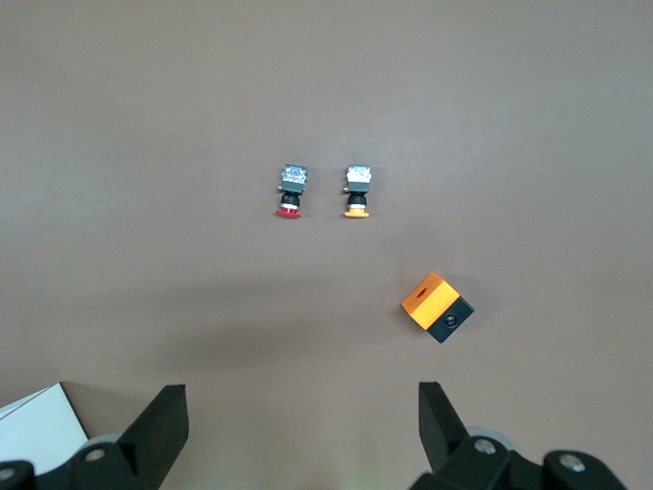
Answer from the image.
> Give the depth of the yellow-capped button located at column 357, row 190 relative to the camera. (in inches)
~23.7 in.
> Depth of the box located at column 438, row 307 from the viewer (inches)?
~22.4 in.
> i need the depth for the point at column 220, row 325
(in inches)
~25.6 in.
> How far is the box located at column 438, row 307 away from the red-capped button located at column 293, row 190 (inches)?
~10.8 in.
> How far off is the point at column 11, row 231 from the yellow-capped button located at column 357, row 190 (inches)?
~22.1 in.
